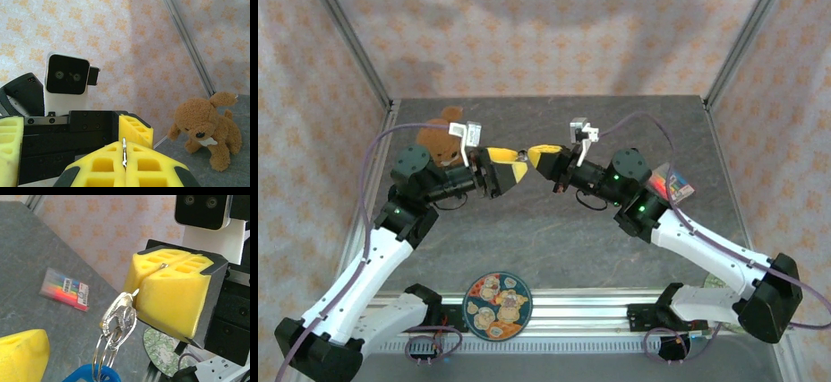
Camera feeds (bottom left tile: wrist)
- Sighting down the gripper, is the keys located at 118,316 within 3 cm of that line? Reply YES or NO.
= YES.
